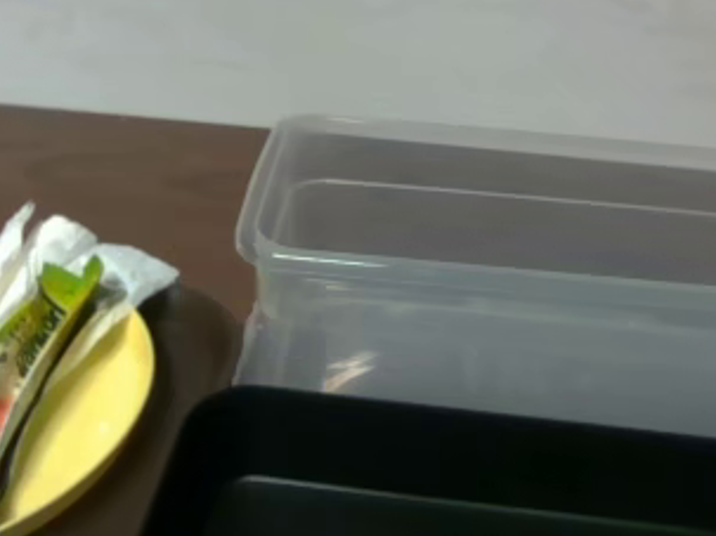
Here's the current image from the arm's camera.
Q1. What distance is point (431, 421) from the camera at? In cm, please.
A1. Roughly 29.5 centimeters

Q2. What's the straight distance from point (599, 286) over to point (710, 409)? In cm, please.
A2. Roughly 10.6 centimeters

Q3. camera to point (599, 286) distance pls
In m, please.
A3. Roughly 0.264 meters

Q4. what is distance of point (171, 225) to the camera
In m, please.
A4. Roughly 0.479 meters

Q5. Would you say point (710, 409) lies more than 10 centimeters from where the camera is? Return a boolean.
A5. True

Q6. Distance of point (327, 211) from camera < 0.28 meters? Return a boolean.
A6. False

